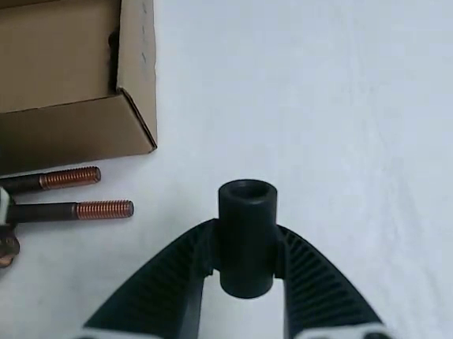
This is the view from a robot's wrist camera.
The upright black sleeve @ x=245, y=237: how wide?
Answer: It measures about 0.9 inches.
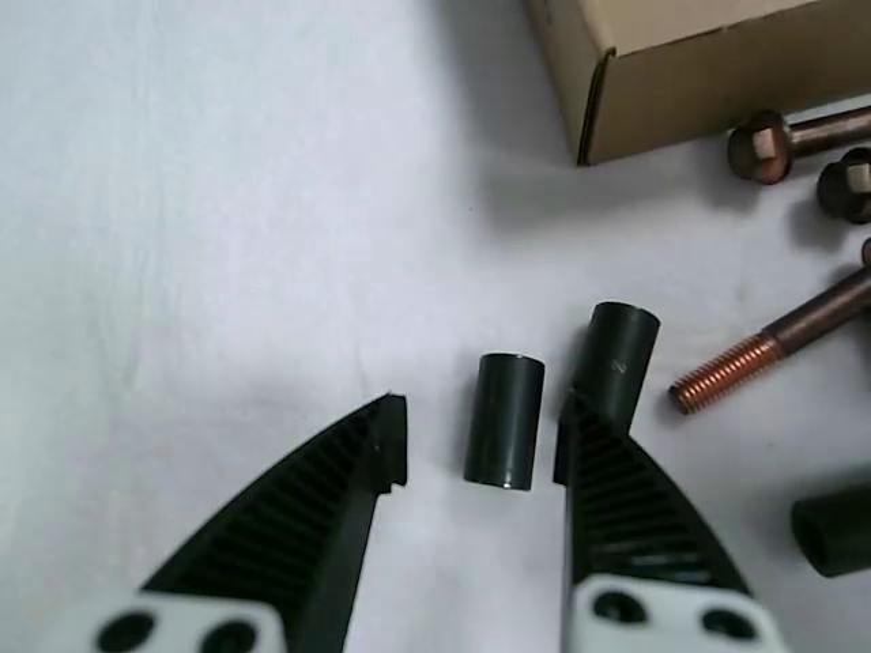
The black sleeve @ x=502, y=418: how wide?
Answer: It measures about 0.7 inches.
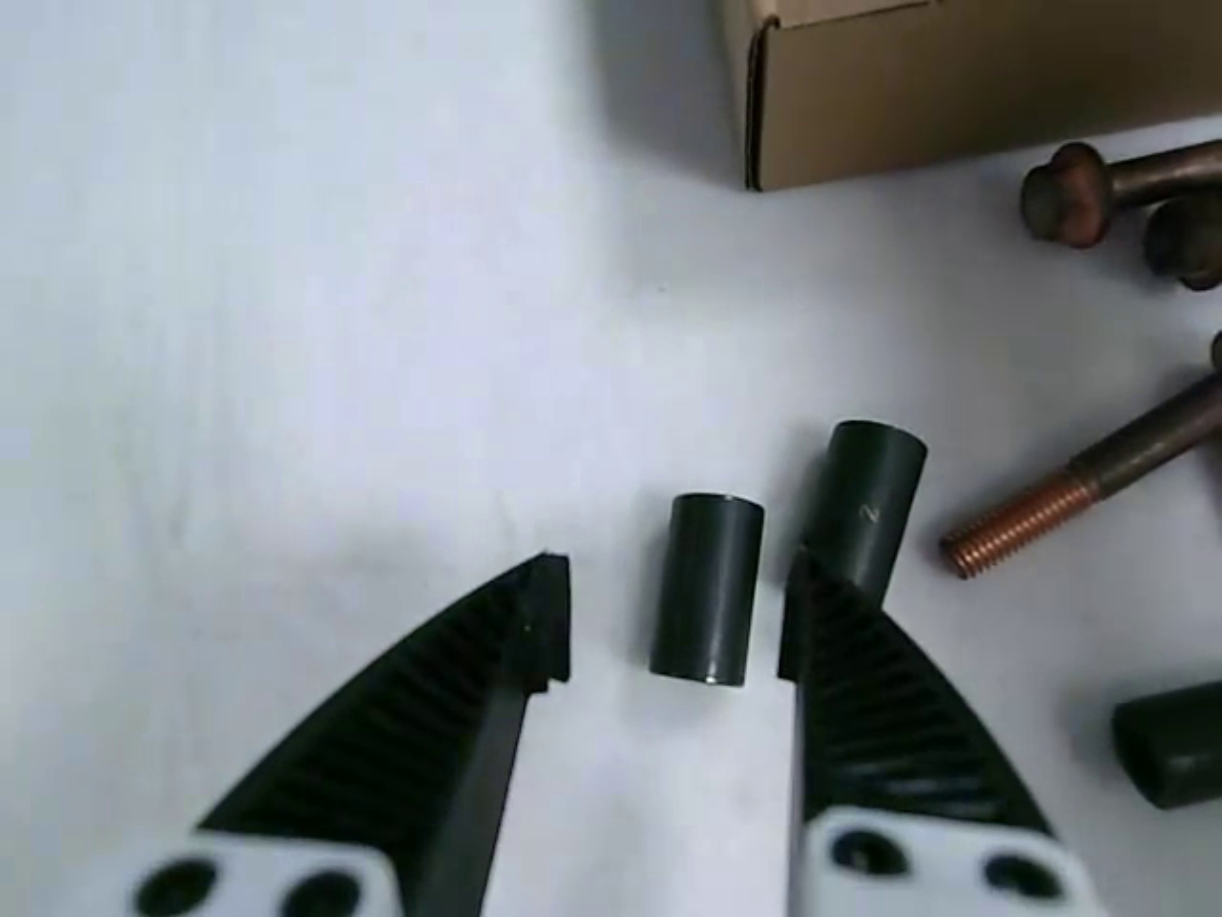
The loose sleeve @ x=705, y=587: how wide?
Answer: It measures about 0.7 inches.
